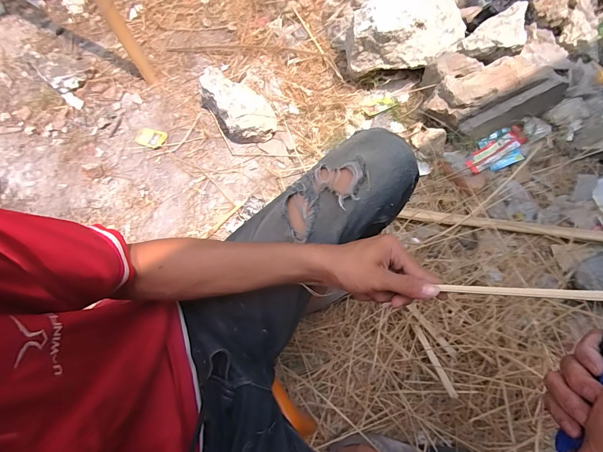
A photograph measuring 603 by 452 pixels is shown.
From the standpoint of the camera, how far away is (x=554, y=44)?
1.02 metres

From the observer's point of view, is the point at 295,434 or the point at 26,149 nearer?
the point at 295,434

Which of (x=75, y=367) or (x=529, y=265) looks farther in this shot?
(x=529, y=265)

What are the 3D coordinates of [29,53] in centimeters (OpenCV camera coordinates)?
(-101.6, -64.4, 121.6)

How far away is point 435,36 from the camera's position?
1001mm

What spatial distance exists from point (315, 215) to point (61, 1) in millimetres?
1606

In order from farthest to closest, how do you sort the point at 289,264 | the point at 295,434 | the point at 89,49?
the point at 89,49
the point at 295,434
the point at 289,264

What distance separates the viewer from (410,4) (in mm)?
977

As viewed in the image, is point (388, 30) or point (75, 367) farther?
point (388, 30)

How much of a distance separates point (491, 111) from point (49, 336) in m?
1.04

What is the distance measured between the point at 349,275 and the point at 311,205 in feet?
0.37

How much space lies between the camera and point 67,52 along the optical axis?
4.091 feet

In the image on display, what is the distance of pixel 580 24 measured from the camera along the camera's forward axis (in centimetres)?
100.1

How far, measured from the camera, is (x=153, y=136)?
3.602 ft

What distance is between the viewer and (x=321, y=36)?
1.20 meters

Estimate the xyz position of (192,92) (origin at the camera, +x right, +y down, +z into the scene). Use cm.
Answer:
(-38.7, -47.3, 115.7)

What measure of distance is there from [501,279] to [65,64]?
5.028 ft

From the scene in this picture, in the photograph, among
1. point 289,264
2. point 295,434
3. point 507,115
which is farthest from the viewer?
point 507,115

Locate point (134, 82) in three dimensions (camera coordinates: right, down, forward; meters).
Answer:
(-0.600, -0.516, 1.168)

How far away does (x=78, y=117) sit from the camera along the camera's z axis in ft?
3.72

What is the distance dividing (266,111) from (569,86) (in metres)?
0.89

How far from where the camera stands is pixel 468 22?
1.06m

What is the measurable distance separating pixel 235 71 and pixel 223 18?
28.7cm
